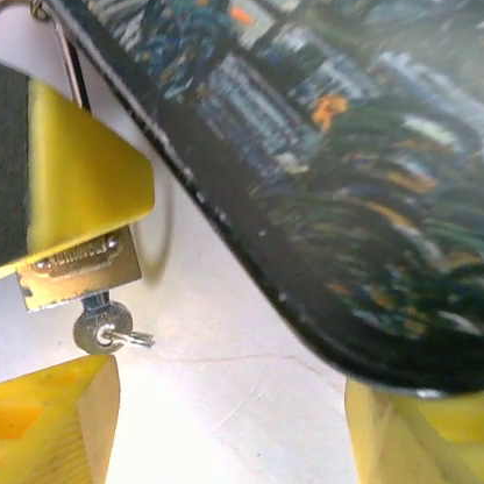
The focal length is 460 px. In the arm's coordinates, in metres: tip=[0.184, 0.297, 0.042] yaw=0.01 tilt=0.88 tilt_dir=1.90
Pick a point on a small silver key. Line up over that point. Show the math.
Small silver key: at (104, 328)
Going straight down, the gripper lands at: (276, 380)
Offset right in the picture: about -0.043 m
Offset up in the picture: about 0.012 m
Picture right, in the arm's axes = (cos(yaw), sin(yaw)) = (cos(0.01), sin(0.01)) = (1.000, 0.010)
Picture up, in the arm's axes = (-sin(yaw), cos(yaw)) = (-0.010, 1.000)
Move = offset right * picture right + offset up * picture up = -0.043 * (1.000, 0.010) + 0.012 * (-0.010, 1.000) = (-0.043, 0.012) m
New position = tip + move = (0.184, 0.297) + (-0.043, 0.012) = (0.141, 0.309) m
Length of the move = sqrt((-0.043)^2 + 0.012^2) = 0.045 m
Lined up already (within 0.02 m)? 0.045 >= 0.02, so no
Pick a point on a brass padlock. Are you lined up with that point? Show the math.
Brass padlock: at (80, 269)
Going straight down, the gripper lands at: (276, 380)
Offset right in the picture: about -0.038 m
Offset up in the picture: about 0.024 m
Picture right, in the arm's axes = (cos(yaw), sin(yaw)) = (cos(0.01), sin(0.01)) = (1.000, 0.010)
Picture up, in the arm's axes = (-sin(yaw), cos(yaw)) = (-0.010, 1.000)
Move = offset right * picture right + offset up * picture up = -0.038 * (1.000, 0.010) + 0.024 * (-0.010, 1.000) = (-0.038, 0.024) m
New position = tip + move = (0.184, 0.297) + (-0.038, 0.024) = (0.146, 0.321) m
Length of the move = sqrt((-0.038)^2 + 0.024^2) = 0.045 m
Lined up (within 0.02 m)? 0.045 >= 0.02, so no
